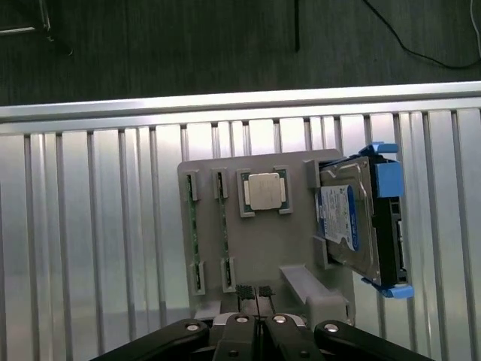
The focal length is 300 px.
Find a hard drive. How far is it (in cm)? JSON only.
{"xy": [359, 192], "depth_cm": 24.5}
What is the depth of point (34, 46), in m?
1.219
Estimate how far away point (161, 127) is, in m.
0.379
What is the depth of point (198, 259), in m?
0.358
